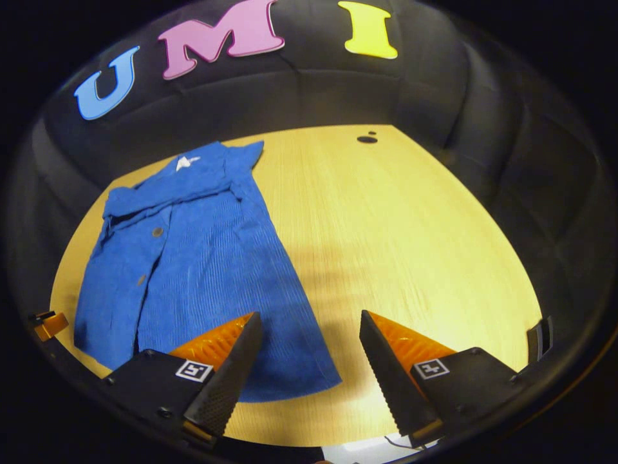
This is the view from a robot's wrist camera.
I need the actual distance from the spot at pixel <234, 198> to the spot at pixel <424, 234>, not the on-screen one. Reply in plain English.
roughly 31.6 cm
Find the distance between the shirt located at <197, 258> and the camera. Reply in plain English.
25.4 cm.
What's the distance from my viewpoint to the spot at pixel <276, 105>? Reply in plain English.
Around 49.7 cm.
